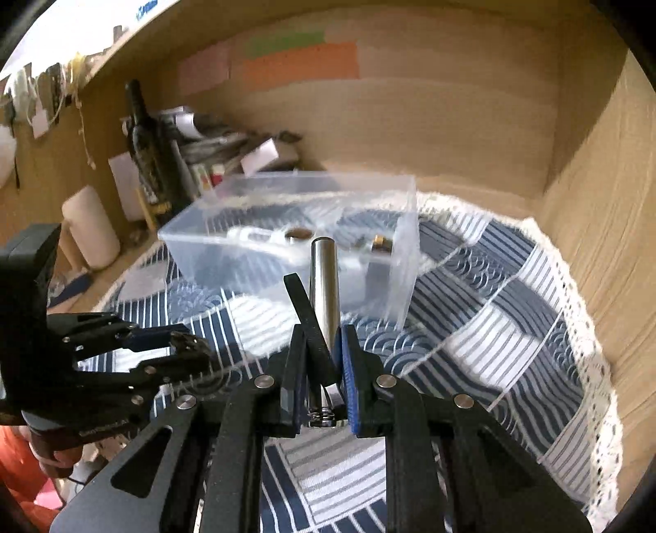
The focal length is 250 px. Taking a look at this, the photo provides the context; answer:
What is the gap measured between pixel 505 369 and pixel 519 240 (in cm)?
19.2

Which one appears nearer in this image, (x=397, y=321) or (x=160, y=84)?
(x=397, y=321)

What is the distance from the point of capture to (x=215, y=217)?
31.9 cm

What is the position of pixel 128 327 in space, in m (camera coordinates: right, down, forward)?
(-0.149, 0.042, 0.150)

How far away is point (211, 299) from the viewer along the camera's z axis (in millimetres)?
254

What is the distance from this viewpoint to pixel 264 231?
0.303 metres

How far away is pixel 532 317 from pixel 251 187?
1.292 ft

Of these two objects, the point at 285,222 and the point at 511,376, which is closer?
the point at 511,376

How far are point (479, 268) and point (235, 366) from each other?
26.6cm

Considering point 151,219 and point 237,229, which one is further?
point 151,219

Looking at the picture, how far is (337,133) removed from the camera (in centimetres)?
37.0

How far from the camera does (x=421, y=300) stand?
8.98 inches

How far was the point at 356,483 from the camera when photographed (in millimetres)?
117

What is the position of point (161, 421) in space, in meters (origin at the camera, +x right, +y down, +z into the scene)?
(-0.047, 0.044, 0.054)

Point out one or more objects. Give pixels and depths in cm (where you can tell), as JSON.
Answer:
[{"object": "clear plastic box", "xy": [287, 213]}, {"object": "shiny metal cylinder", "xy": [325, 283], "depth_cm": 13.1}, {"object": "black loop strap", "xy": [306, 312], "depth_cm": 11.9}, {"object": "blue-and-white patterned tablecloth", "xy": [492, 312], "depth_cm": 20.0}, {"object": "dark bottle", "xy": [144, 140], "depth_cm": 28.5}]

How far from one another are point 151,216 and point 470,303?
531 millimetres

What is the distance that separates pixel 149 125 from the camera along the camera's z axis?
0.283 m

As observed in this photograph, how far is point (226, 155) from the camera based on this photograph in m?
0.357
